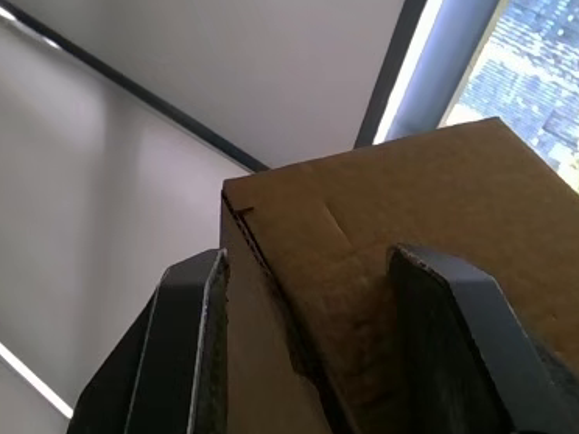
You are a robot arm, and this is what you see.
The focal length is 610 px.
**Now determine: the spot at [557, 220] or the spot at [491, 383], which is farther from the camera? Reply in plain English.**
I'd go with the spot at [557, 220].

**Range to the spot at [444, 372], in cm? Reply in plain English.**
It's 7.6 cm away.

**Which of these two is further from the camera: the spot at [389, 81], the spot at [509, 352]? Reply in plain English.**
The spot at [389, 81] sits farther back.

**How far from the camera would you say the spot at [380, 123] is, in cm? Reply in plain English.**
It's about 80.5 cm away.

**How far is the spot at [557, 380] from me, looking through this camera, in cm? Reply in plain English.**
It's about 6.8 cm away.

